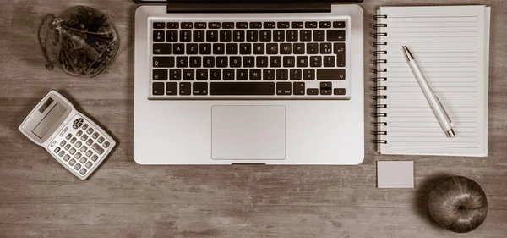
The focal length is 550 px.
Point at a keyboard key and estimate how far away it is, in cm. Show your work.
Pixel: (242, 88)
Edges: (209, 88), (274, 88)
Apparent size = 274 - 209 = 65 px
Physical size ~ 9.1 cm
Depth = focal length * physical size / apparent size = 550 * 9.1 / 65 = 77.0 cm
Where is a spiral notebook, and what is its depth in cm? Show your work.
Pixel: (444, 72)
Edges: (429, 153), (434, 8)
Apparent size = sqrt((434 - 429)**2 + (153 - 8)**2) = 145 px
Physical size ~ 20.7 cm
Depth = focal length * physical size / apparent size = 550 * 20.7 / 145 = 78.5 cm
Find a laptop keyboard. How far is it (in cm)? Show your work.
Pixel: (249, 61)
Edges: (153, 61), (344, 61)
Apparent size = 344 - 153 = 191 px
Physical size ~ 26.9 cm
Depth = focal length * physical size / apparent size = 550 * 26.9 / 191 = 77.5 cm
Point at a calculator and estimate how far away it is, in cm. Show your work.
Pixel: (68, 135)
Edges: (34, 108), (101, 162)
Apparent size = sqrt((101 - 34)**2 + (162 - 108)**2) = 86 px
Physical size ~ 12.3 cm
Depth = focal length * physical size / apparent size = 550 * 12.3 / 86 = 78.7 cm
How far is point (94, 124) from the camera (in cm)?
79.4
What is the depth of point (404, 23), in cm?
79.1
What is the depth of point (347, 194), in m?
0.80
